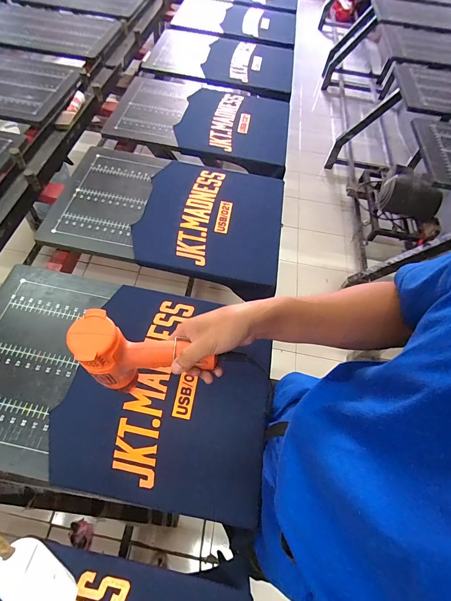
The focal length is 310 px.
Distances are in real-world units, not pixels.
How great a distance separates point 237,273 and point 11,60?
4.656 ft

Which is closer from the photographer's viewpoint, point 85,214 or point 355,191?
point 85,214

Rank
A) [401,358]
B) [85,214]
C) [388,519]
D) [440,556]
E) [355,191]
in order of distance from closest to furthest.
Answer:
[440,556]
[388,519]
[401,358]
[85,214]
[355,191]

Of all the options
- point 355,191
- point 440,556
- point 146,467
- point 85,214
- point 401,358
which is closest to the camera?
point 440,556

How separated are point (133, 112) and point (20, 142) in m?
0.394

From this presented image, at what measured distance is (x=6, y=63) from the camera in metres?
1.251

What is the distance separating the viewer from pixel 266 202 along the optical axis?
3.055ft

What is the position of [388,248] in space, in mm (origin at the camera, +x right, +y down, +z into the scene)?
(1106, -346, 2306)

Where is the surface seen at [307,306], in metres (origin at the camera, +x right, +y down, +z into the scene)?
(0.101, 0.011, 0.410)

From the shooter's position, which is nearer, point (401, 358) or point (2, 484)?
point (401, 358)

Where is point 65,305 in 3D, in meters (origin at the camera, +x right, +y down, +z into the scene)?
(-0.352, 0.014, 0.628)

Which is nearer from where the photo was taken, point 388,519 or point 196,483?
point 388,519

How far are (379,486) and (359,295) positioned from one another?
9.42 inches

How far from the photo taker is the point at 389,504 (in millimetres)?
245

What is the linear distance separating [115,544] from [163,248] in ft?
3.661

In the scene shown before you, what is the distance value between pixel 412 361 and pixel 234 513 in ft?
1.238

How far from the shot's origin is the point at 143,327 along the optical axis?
652mm

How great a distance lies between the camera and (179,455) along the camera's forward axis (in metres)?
0.508

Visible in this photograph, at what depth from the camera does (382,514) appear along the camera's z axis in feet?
0.800

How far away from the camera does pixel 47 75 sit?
1201 millimetres

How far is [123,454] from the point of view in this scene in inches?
19.20

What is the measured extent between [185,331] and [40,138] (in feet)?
3.205

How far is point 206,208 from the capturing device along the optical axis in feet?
2.887
